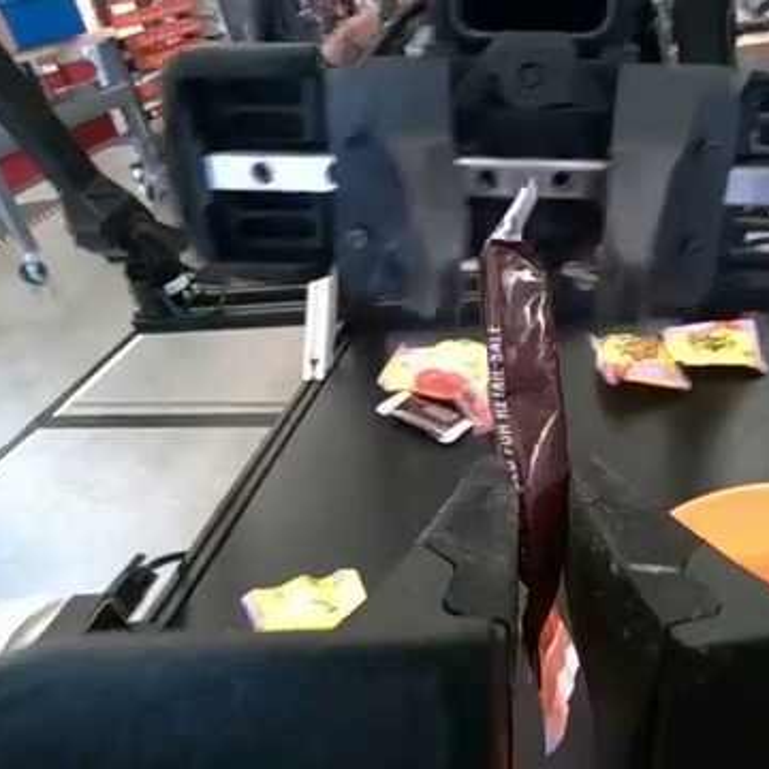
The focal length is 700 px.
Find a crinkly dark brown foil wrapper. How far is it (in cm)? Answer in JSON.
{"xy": [520, 321], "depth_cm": 10.1}
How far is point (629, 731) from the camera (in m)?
0.07
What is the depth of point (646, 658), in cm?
6.7
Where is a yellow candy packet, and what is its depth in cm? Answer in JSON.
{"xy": [714, 342], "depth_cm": 57.0}
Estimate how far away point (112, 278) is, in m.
3.33
